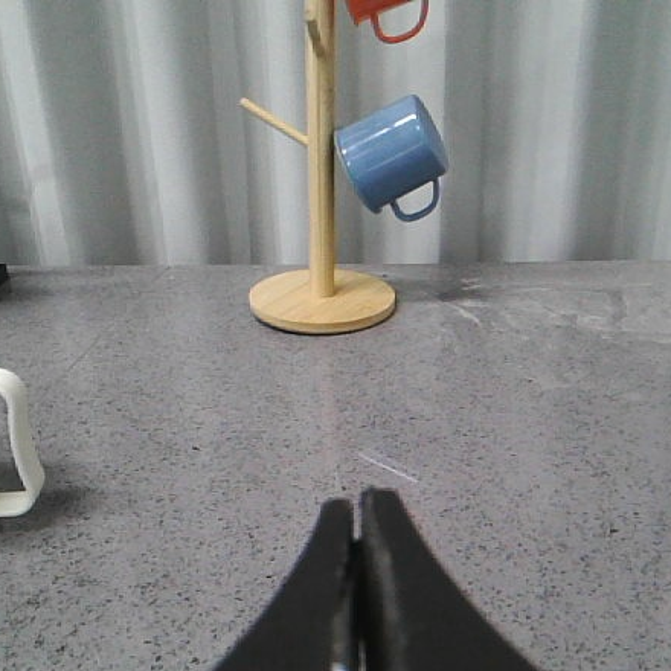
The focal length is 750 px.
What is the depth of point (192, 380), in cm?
52.7
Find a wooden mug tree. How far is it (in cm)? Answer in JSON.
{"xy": [322, 298], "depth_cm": 63.6}
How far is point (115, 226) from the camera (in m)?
0.79
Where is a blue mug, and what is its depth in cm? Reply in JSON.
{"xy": [394, 153], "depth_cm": 54.9}
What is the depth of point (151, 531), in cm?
37.4
